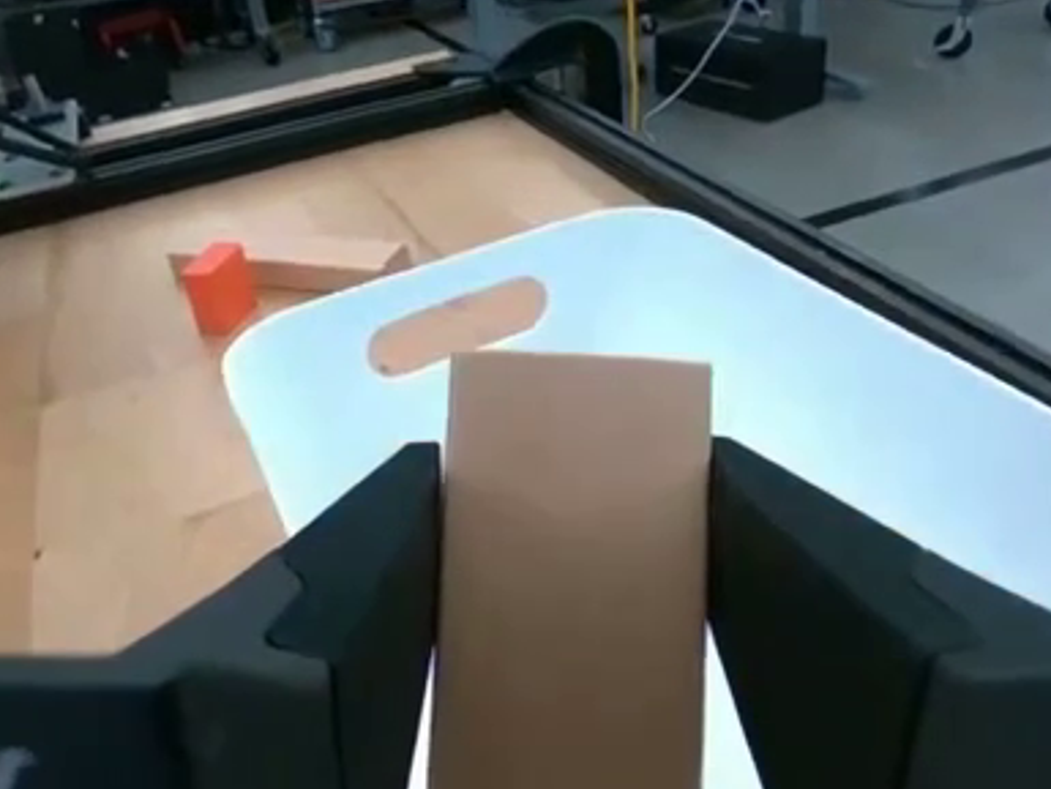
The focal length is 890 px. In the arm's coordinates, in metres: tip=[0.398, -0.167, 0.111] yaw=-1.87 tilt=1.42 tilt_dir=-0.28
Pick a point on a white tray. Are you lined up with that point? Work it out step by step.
White tray: at (907, 416)
Where the gripper would land, going straight down: (555, 475)
Offset right in the picture: about 0.080 m
Offset up in the picture: about 0.071 m
Picture right, in the arm's axes = (cos(yaw), sin(yaw)) = (cos(-1.87), sin(-1.87)) = (-0.295, -0.956)
Picture up, in the arm's axes = (-sin(yaw), cos(yaw)) = (0.956, -0.295)
Move = offset right * picture right + offset up * picture up = 0.080 * (-0.295, -0.956) + 0.071 * (0.956, -0.295) = (0.044, -0.097) m
Target = tip + move = (0.398, -0.167) + (0.044, -0.097) = (0.442, -0.264) m
Length of the move = sqrt(0.044^2 + (-0.097)^2) = 0.107 m
Lined up (within 0.02 m)? 0.107 >= 0.02, so no
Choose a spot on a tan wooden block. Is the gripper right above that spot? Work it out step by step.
Tan wooden block: at (571, 566)
Where the gripper would land, going straight down: (555, 475)
Offset right in the picture: about 0.001 m
Offset up in the picture: about -0.016 m
Picture right, in the arm's axes = (cos(yaw), sin(yaw)) = (cos(-1.87), sin(-1.87)) = (-0.295, -0.956)
Picture up, in the arm's axes = (-sin(yaw), cos(yaw)) = (0.956, -0.295)
Move = offset right * picture right + offset up * picture up = 0.001 * (-0.295, -0.956) + (-0.016) * (0.956, -0.295) = (-0.016, 0.004) m
Target = tip + move = (0.398, -0.167) + (-0.016, 0.004) = (0.382, -0.163) m
Length of the move = sqrt((-0.016)^2 + 0.004^2) = 0.016 m
Lined up (within 0.02 m)? 0.016 < 0.02, so yes
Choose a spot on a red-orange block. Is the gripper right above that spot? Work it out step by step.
Red-orange block: at (217, 288)
Where the gripper would land, going straight down: (555, 475)
Offset right in the picture: about -0.129 m
Offset up in the picture: about 0.247 m
Picture right, in the arm's axes = (cos(yaw), sin(yaw)) = (cos(-1.87), sin(-1.87)) = (-0.295, -0.956)
Picture up, in the arm's axes = (-sin(yaw), cos(yaw)) = (0.956, -0.295)
Move = offset right * picture right + offset up * picture up = -0.129 * (-0.295, -0.956) + 0.247 * (0.956, -0.295) = (0.274, 0.050) m
Target = tip + move = (0.398, -0.167) + (0.274, 0.050) = (0.672, -0.117) m
Length of the move = sqrt(0.274^2 + 0.050^2) = 0.279 m
Lined up (within 0.02 m)? 0.279 >= 0.02, so no
